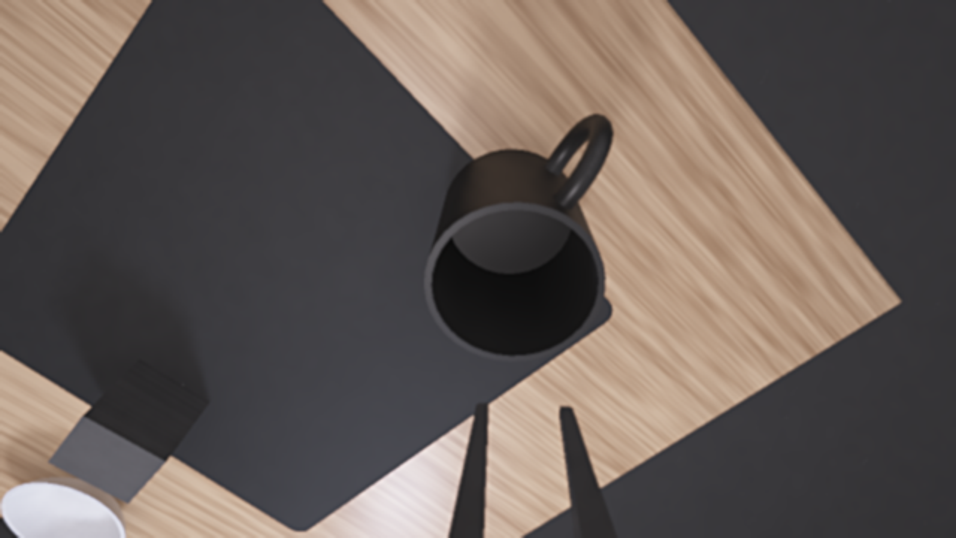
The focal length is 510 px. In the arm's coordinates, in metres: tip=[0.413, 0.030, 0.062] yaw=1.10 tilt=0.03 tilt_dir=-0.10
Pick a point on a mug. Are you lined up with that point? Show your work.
Mug: at (519, 256)
Where the gripper would land: (512, 236)
Offset right in the picture ~ 0.004 m
Offset up in the picture ~ -0.012 m
Picture right, in the arm's axes = (cos(yaw), sin(yaw)) = (cos(1.10), sin(1.10)) = (0.454, 0.891)
Picture up, in the arm's axes = (-sin(yaw), cos(yaw)) = (-0.891, 0.454)
Move = offset right * picture right + offset up * picture up = 0.004 * (0.454, 0.891) + (-0.012) * (-0.891, 0.454) = (0.013, -0.002) m
Goal = tip + move = (0.413, 0.030) + (0.013, -0.002) = (0.426, 0.028) m
Length of the move = sqrt(0.013**2 + (-0.002)**2) = 0.013 m
Lined up (within 0.02 m)? 0.013 < 0.02, so yes
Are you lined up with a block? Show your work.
Block: at (130, 432)
Where the gripper would land: (512, 236)
Offset right in the picture ~ -0.234 m
Offset up in the picture ~ -0.116 m
Picture right, in the arm's axes = (cos(yaw), sin(yaw)) = (cos(1.10), sin(1.10)) = (0.454, 0.891)
Picture up, in the arm's axes = (-sin(yaw), cos(yaw)) = (-0.891, 0.454)
Move = offset right * picture right + offset up * picture up = -0.234 * (0.454, 0.891) + (-0.116) * (-0.891, 0.454) = (-0.003, -0.261) m
Goal = tip + move = (0.413, 0.030) + (-0.003, -0.261) = (0.410, -0.231) m
Length of the move = sqrt((-0.003)**2 + (-0.261)**2) = 0.261 m
Lined up (within 0.02 m)? 0.261 >= 0.02, so no
